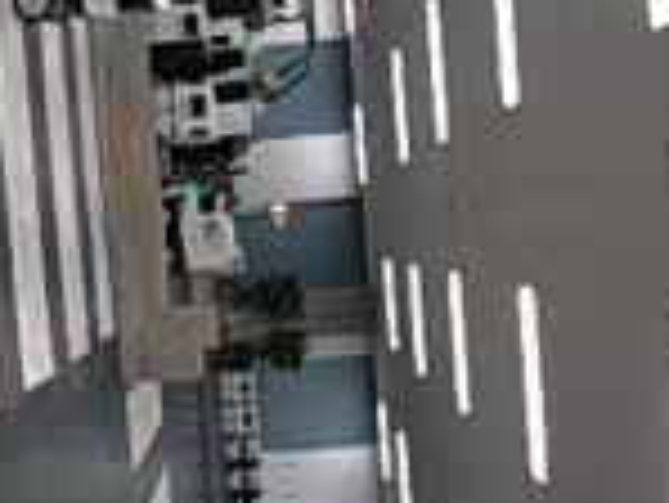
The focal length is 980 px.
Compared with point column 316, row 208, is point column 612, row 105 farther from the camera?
No.
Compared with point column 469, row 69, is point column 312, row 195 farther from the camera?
Yes.
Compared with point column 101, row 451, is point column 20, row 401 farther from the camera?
No.
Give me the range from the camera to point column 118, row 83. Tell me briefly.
Roughly 7.00 m.
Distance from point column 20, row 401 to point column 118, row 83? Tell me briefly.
3.70 m or so.
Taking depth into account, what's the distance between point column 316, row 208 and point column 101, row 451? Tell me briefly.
I get 9.18 m.
